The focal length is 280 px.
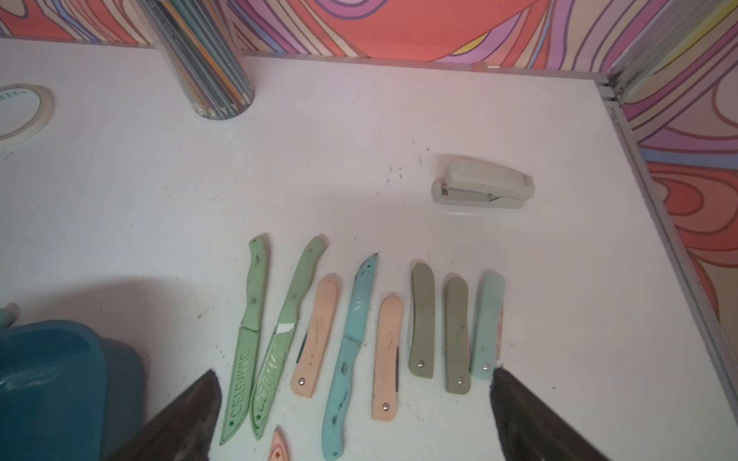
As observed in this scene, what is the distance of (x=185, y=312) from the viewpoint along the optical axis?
267 mm

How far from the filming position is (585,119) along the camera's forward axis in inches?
17.13

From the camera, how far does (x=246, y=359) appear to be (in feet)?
0.825

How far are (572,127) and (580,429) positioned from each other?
369 mm

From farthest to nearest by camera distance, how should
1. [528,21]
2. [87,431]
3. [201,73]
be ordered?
1. [528,21]
2. [201,73]
3. [87,431]

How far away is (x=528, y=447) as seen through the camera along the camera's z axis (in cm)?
8.3

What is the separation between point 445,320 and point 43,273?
40.7 cm

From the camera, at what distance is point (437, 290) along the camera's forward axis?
30.1 centimetres

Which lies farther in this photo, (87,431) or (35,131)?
(35,131)

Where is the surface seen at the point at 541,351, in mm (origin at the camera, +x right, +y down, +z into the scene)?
(172, 113, 286)

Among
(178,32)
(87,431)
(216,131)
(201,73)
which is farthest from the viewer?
(216,131)

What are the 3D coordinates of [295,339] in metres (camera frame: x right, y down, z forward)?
(-0.072, 0.097, 0.267)

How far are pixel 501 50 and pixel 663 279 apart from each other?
14.19 inches

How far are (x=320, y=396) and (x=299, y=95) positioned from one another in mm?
357

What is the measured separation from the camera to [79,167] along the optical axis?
319 mm

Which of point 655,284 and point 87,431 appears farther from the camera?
point 655,284

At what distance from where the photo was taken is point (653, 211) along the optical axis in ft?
1.238

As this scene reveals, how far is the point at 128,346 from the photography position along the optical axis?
24.3 cm

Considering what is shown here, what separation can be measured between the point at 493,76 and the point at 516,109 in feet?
0.235

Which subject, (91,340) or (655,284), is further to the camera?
(655,284)

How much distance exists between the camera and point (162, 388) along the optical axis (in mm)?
240

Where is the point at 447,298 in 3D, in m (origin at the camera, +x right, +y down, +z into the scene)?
(0.080, 0.066, 0.293)

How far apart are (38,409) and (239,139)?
302mm
